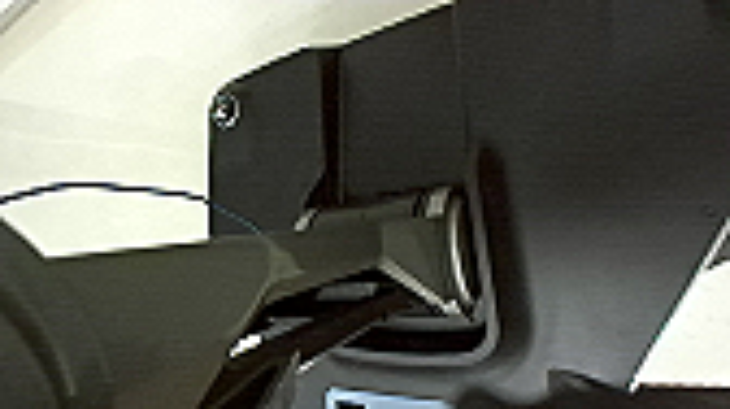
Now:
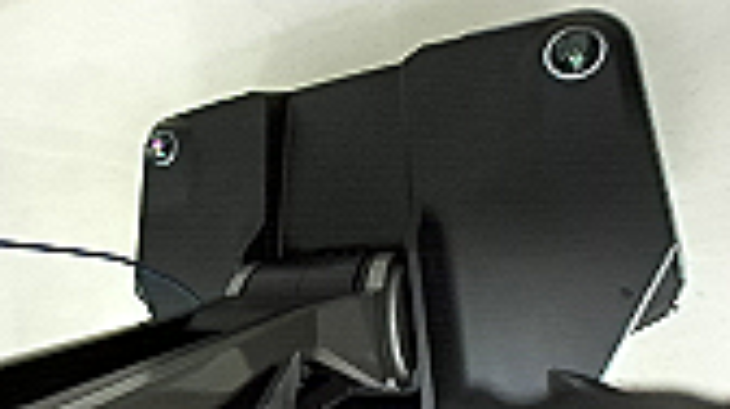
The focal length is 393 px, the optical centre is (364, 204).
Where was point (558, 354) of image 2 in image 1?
[628, 281]
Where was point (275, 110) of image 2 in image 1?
[328, 65]
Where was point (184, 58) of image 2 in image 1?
[237, 33]
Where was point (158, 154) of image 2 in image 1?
[221, 117]
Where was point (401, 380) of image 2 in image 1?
[464, 305]
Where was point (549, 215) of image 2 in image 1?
[617, 140]
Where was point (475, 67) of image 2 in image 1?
out of view
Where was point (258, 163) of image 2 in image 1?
[315, 115]
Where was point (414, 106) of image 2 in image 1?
[469, 42]
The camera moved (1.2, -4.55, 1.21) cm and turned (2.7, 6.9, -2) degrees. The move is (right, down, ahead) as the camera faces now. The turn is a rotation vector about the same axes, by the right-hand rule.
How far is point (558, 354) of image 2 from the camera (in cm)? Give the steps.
Match in image 1: (628, 281)
Lens distortion: small
Without the rotation = (628, 281) rotated by (-2.7, -6.9, 2) degrees = (564, 302)
Disparity in y = 302 − 354 = -52 px
Pixels from centre = 302 − 204 = 98 px
Depth = (focal length × move down − pixels from centre × move ahead) / disparity = (393 × (-4.55) − 98 × 1.21) / (-52) = (-1788.15 − 118.58) / (-52) = -1906.73 / (-52) = 36.7 cm
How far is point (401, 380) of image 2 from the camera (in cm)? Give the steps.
Match in image 1: (464, 305)
Lens distortion: small
Without the rotation = (464, 305) rotated by (-2.7, -6.9, 2) degrees = (412, 325)
Disparity in y = 325 − 380 = -55 px
Pixels from centre = 325 − 204 = 121 px
Depth = (focal length × move down − pixels from centre × move ahead) / disparity = (393 × (-4.55) − 121 × 1.21) / (-55) = (-1788.15 − 146.41) / (-55) = -1934.56 / (-55) = 35.2 cm
